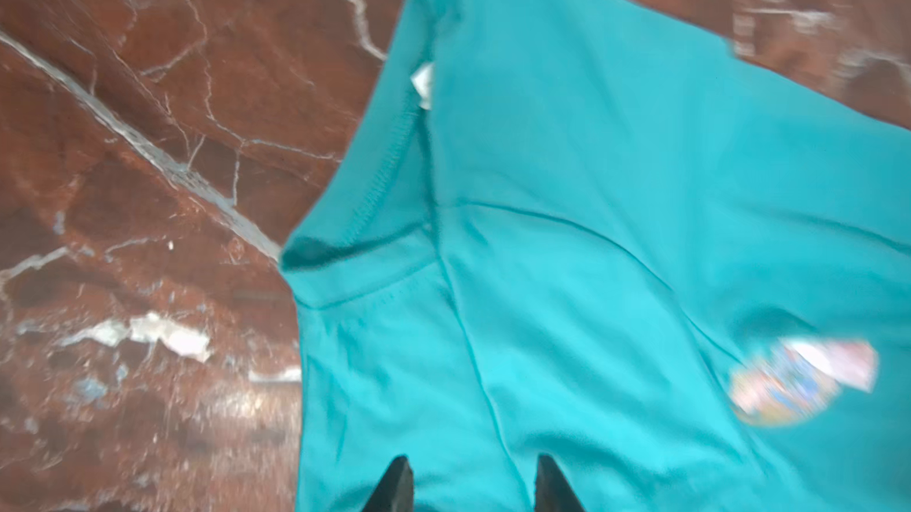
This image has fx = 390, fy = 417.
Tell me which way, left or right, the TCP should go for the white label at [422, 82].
Relative to the end effector, the white label at [422, 82] falls on the left.
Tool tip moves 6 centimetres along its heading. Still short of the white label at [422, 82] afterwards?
Yes
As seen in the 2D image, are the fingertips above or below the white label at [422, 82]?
In the 2D image, the fingertips are below the white label at [422, 82].
